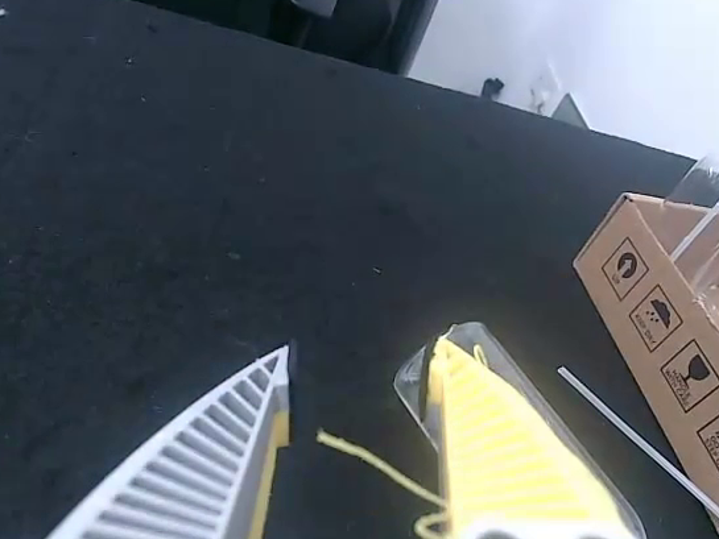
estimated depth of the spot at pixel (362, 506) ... 8.1 inches
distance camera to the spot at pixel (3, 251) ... 9.3 inches
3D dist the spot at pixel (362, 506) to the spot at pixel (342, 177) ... 7.5 inches
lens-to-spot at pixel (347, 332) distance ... 10.2 inches
